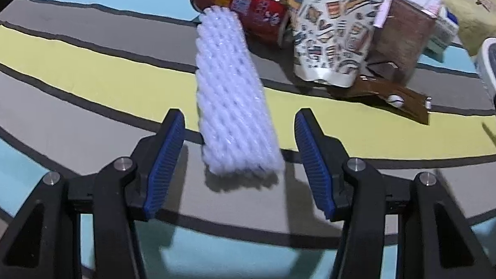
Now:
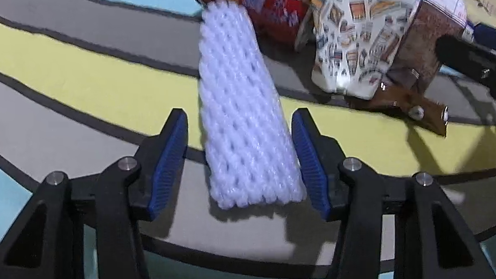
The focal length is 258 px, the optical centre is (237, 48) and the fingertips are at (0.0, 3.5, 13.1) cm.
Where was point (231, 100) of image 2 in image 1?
[221, 85]
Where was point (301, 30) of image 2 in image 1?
[283, 29]
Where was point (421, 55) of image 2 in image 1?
[396, 47]
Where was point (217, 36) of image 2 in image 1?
[212, 34]
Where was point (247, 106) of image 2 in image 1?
[235, 91]
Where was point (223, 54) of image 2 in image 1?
[216, 48]
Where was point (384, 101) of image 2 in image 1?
[364, 91]
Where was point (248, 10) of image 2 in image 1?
[238, 14]
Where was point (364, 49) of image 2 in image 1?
[340, 43]
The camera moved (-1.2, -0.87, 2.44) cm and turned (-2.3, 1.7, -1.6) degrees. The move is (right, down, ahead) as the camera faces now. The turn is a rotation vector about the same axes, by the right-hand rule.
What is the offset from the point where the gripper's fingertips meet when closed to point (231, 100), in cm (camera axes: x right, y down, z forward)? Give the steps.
In image 1: (221, 85)
Lens distortion: small
Corrected for the turn = (221, 85) rotated by (2.3, -1.7, 1.6) degrees = (213, 74)
Shift in y = 74 − 100 = -26 px
Pixels from centre = 74 − 48 = 26 px
Depth = (focal length × move down − pixels from centre × move ahead) ÷ shift = (258 × (-0.87) − 26 × 2.44) ÷ (-26) = (-224.46 − 63.44) ÷ (-26) = -287.9 ÷ (-26) = 11.1 cm
Right of the camera = (x − centre x) × depth ÷ focal length = (231 − 237) × 11.1 ÷ 258 = -0.3 cm
Down from the camera = (y − centre y) × depth ÷ focal length = (100 − 48) × 11.1 ÷ 258 = 2.2 cm
From the fingertips = (right, down, depth) − fingertips = (-0.3, 2.2, 11.1) − (0.0, 3.5, 13.1) = (-0.3, -1.3, -2.0) cm
Between the fingers? maybe
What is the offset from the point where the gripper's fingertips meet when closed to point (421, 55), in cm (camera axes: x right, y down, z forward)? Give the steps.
In image 1: (396, 47)
Lens distortion: too large to triangulate
Estimated depth ≈ 14.3 cm
Right of the camera ≈ 12.5 cm
Down from the camera ≈ 0.4 cm
From the fingertips = (right, down, depth) − fingertips = (12.5, 0.4, 14.3) − (0.0, 3.5, 13.1) = (12.5, -3.1, 1.2) cm
Between the fingers? no
